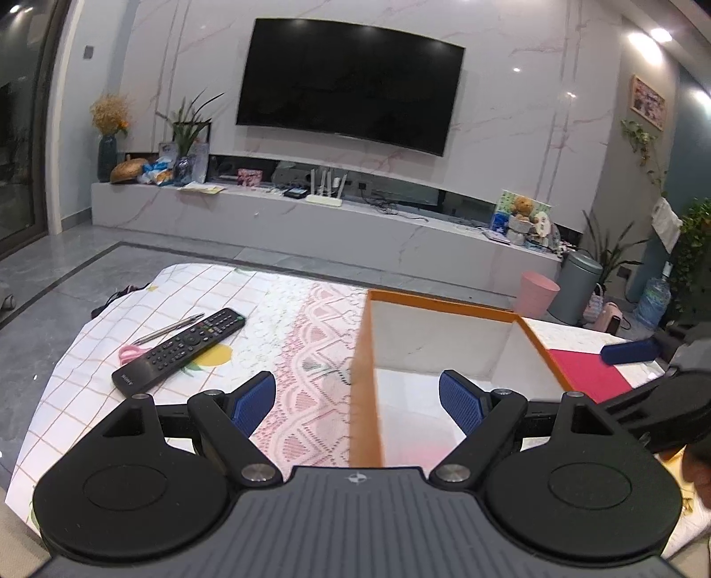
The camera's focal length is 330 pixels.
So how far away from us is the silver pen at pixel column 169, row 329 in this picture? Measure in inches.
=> 17.1 in.
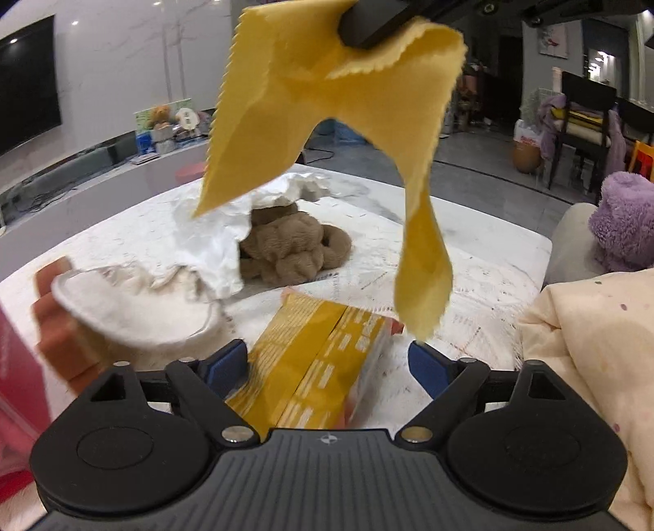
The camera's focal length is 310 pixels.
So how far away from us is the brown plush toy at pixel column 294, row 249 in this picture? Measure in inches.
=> 9.0 in.
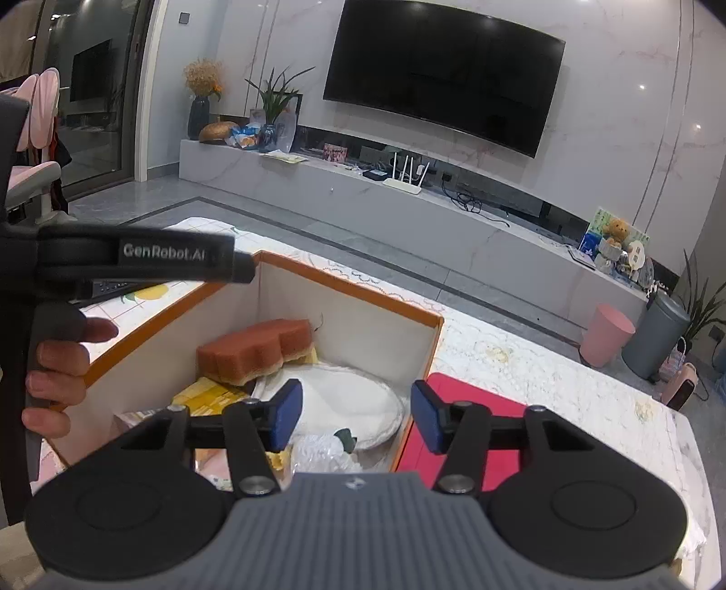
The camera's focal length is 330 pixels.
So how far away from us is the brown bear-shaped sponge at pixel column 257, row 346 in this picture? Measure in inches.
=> 12.1 in.
